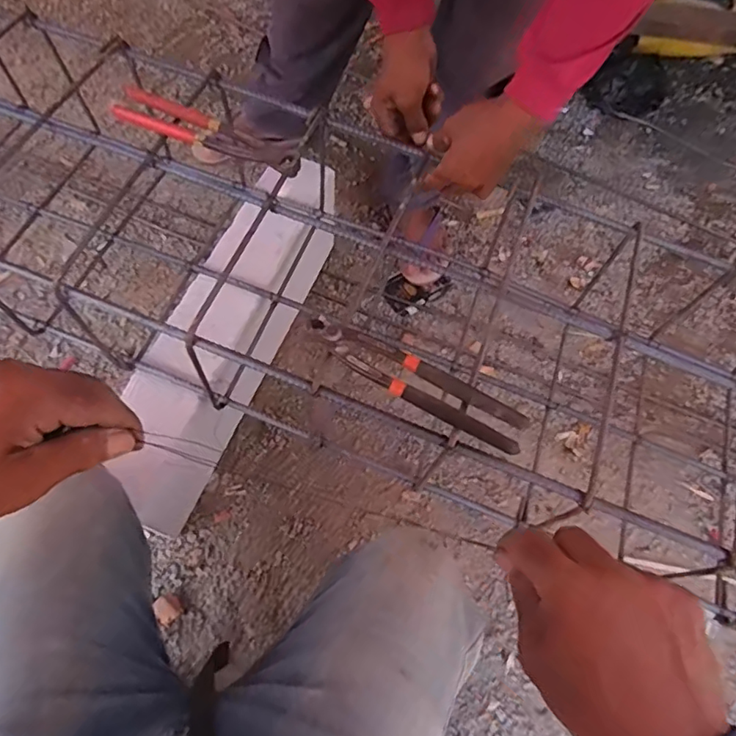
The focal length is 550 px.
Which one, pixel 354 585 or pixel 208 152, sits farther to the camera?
pixel 208 152

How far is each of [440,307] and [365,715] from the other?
0.68m

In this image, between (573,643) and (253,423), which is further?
(253,423)

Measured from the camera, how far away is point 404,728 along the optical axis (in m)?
0.49

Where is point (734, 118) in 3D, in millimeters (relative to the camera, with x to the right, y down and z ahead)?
(784, -533, 1179)

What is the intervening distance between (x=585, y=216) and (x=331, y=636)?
92.0cm

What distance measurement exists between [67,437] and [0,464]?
0.03 meters

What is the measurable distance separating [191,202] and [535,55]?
0.75 metres

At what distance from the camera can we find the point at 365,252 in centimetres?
103.5

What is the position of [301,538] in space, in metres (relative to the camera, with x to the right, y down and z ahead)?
(-0.099, 0.256, 0.820)

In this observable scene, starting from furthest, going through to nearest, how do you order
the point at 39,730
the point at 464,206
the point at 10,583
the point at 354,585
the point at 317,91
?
1. the point at 464,206
2. the point at 317,91
3. the point at 354,585
4. the point at 10,583
5. the point at 39,730

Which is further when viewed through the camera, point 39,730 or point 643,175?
point 643,175

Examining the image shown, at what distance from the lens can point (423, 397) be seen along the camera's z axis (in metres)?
0.49

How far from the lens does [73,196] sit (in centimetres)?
103.8

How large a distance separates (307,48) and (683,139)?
80.9 centimetres

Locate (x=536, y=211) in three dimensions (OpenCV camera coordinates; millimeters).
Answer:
(332, -309, 1088)

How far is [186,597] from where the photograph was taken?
77.9 cm

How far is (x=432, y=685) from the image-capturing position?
51.8cm

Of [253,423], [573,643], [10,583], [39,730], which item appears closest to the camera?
[573,643]

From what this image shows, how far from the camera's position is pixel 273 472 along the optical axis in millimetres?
856

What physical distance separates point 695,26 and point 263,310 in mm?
1117

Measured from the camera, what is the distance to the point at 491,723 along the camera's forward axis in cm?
73.1

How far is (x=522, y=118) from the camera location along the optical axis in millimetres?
518
